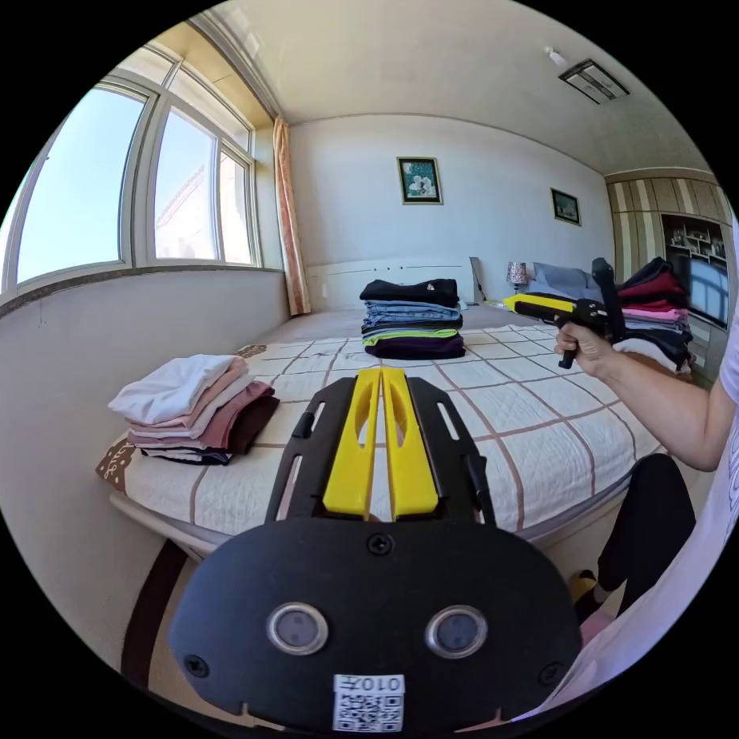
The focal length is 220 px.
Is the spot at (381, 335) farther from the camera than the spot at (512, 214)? No
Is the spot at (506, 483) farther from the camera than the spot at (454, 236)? No
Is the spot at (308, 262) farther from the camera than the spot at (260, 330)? Yes
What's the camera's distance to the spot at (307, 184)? Roughly 1.87 m
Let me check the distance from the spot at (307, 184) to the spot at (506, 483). Roughly 2.81 m
